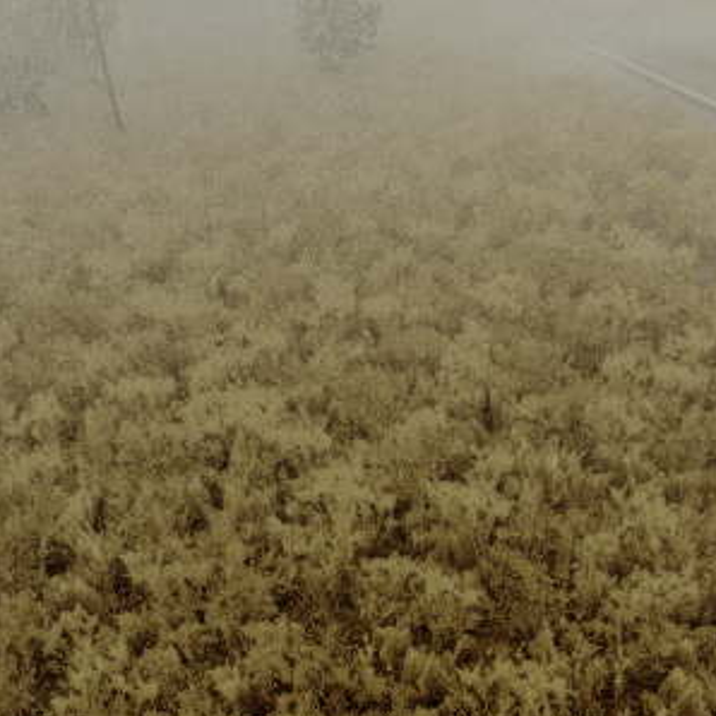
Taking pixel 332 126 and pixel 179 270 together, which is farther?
pixel 332 126

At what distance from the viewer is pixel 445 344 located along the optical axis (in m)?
7.62

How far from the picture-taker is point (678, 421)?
6.57 metres

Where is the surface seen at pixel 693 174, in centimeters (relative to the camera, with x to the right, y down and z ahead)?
(532, -286, 1214)

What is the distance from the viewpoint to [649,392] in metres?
6.60

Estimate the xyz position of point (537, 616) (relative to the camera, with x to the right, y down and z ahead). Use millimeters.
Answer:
(1079, 1554, 4400)

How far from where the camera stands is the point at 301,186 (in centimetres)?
1363

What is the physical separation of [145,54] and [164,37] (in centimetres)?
844

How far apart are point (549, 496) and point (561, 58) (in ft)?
77.6

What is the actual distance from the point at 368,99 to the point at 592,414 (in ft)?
51.7

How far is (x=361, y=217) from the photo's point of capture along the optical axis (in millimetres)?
10995

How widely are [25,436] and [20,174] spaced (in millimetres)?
9675

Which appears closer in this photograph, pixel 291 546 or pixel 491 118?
pixel 291 546

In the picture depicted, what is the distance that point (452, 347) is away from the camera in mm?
7487

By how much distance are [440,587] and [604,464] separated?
2.05 meters

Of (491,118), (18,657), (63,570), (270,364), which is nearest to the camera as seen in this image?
(18,657)

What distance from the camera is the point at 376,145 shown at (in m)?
16.1

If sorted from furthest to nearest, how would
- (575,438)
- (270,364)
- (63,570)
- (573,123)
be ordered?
(573,123) > (270,364) > (575,438) > (63,570)

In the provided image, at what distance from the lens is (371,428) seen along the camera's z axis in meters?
6.38

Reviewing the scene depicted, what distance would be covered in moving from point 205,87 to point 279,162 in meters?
9.97

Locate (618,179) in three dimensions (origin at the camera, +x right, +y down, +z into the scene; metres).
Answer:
(4.13, -2.76, 12.15)

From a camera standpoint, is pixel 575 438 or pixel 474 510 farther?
pixel 575 438
